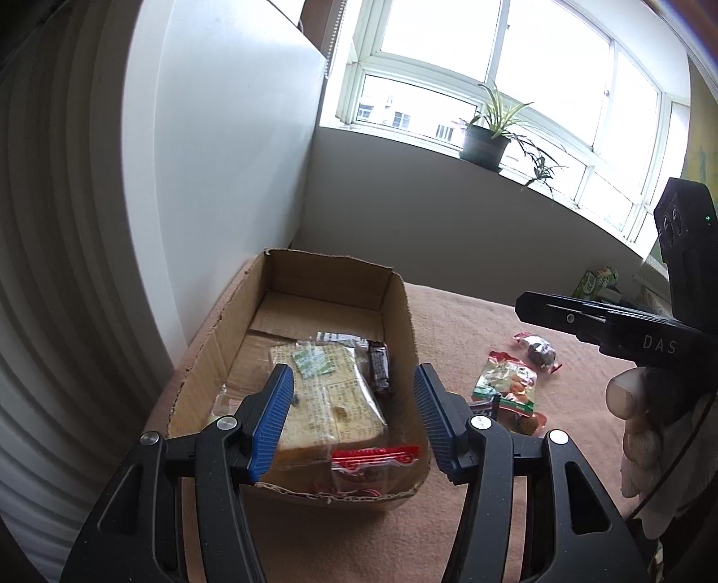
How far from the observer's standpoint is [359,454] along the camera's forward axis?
135mm

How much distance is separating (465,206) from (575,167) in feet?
4.407

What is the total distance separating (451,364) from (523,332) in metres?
0.158

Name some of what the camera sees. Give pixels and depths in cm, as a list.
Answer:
- open cardboard box (396,309): 29.7 cm
- small green candy (309,361): 22.5 cm
- wrapped bread slice (335,403): 19.2 cm
- dark chocolate bar (380,366): 23.9 cm
- potted plant (487,138): 62.3 cm
- red wrapper (375,453): 13.9 cm

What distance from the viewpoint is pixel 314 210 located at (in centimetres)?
78.3

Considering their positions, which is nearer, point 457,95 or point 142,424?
point 142,424

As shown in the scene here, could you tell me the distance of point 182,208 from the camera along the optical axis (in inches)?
8.12

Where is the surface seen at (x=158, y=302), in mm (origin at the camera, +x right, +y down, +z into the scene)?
(-162, 4, 189)

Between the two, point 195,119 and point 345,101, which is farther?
point 345,101

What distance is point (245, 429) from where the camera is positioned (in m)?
0.074

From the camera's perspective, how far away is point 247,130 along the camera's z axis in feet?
0.943

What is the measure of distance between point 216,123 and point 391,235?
0.653 m

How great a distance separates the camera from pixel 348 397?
0.645 feet

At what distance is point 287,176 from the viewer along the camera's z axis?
53.5 cm

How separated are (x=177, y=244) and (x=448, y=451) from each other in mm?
254

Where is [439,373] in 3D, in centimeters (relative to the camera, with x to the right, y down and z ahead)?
(9.6, 8.5, 29.2)

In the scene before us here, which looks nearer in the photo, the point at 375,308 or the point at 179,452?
the point at 179,452

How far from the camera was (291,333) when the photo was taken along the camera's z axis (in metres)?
0.290
